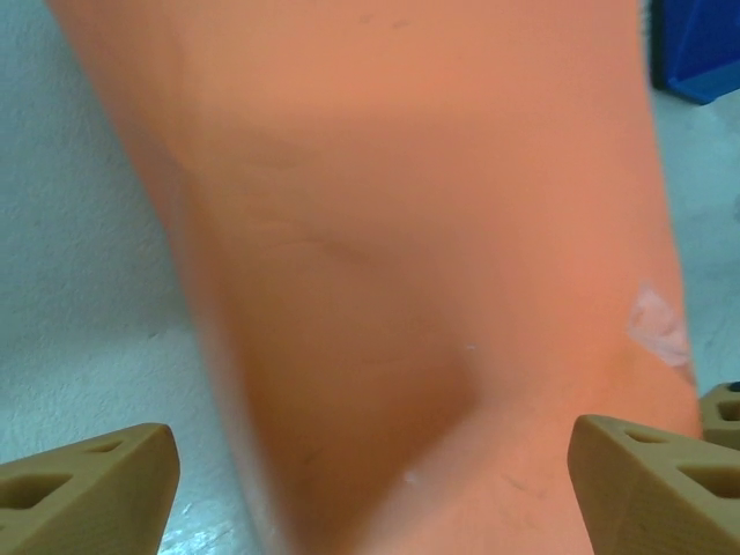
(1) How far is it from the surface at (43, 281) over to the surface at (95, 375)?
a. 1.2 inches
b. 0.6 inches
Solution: a
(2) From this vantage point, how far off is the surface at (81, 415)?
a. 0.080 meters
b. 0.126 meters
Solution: b
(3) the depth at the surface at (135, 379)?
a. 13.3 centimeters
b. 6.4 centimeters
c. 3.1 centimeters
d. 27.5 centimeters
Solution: a
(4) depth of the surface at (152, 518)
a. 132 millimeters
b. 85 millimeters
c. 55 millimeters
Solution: b
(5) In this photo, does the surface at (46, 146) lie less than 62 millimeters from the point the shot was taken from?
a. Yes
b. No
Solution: b
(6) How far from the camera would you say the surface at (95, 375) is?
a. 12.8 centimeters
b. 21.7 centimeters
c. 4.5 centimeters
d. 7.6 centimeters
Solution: a
